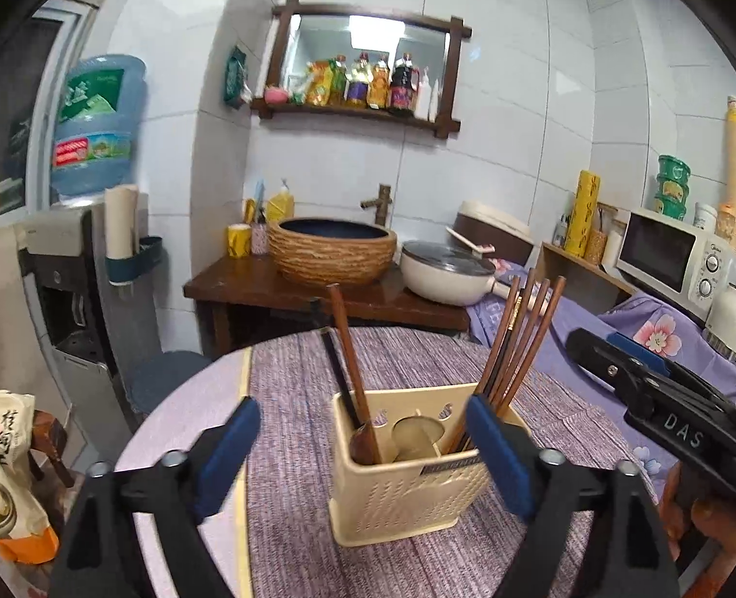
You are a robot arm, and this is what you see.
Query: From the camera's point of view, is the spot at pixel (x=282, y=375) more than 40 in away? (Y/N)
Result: N.
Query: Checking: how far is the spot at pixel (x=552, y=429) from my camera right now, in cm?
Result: 38.1 cm.
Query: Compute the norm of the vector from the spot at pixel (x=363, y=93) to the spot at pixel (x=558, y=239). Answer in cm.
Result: 98.9 cm.
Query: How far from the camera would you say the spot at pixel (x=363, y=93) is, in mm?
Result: 853 mm.
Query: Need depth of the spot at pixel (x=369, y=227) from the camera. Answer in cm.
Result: 100.4 cm.
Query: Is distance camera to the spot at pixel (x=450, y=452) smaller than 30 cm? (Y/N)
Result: Y.
